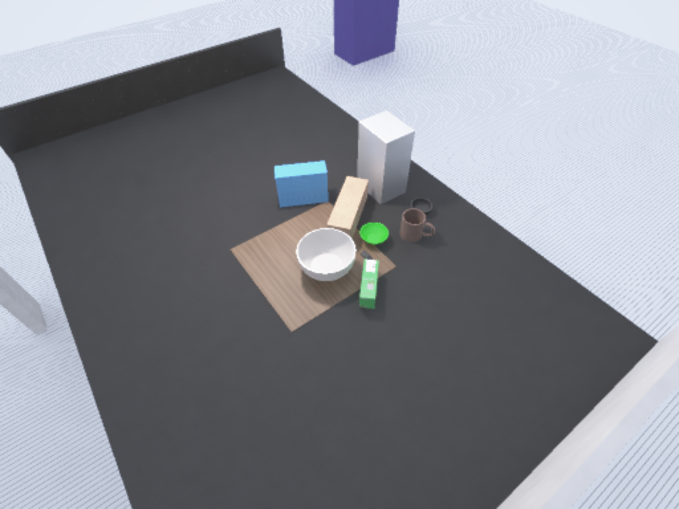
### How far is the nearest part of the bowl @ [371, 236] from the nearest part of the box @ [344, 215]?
21 millimeters

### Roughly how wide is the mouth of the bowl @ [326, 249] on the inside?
157 millimeters

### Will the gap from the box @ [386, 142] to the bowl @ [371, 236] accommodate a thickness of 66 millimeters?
yes

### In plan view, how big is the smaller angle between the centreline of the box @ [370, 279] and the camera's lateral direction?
82 degrees

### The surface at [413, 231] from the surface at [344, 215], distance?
208 millimeters

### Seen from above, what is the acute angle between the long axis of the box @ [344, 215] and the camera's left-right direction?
74 degrees

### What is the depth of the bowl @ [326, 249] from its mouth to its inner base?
72 millimeters

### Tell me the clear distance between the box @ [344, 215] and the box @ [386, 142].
14 millimeters

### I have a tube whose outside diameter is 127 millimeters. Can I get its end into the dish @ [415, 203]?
no

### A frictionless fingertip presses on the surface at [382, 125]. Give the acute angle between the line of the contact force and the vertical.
0 degrees

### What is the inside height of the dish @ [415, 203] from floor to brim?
20 millimeters

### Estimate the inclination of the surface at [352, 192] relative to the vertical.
90 degrees

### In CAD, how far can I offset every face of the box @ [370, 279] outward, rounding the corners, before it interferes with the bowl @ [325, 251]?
27 millimeters

